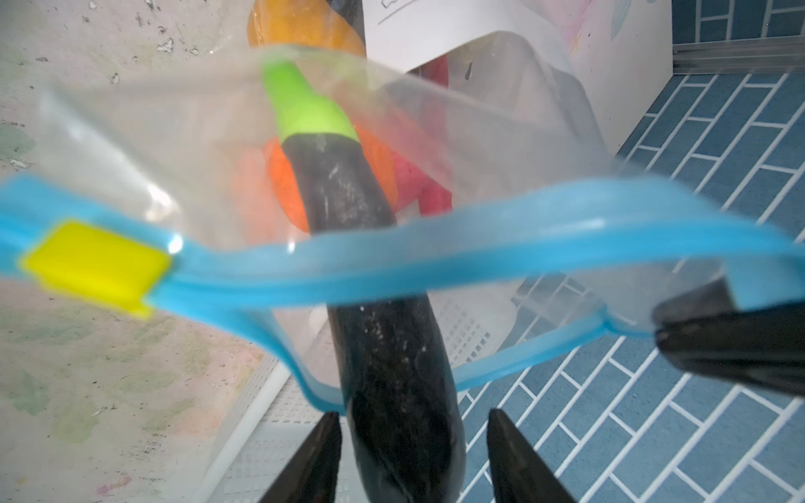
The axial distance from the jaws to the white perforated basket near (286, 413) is 19.7 cm.
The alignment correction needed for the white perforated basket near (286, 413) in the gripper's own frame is 16.4 cm to the left and 25.4 cm down.
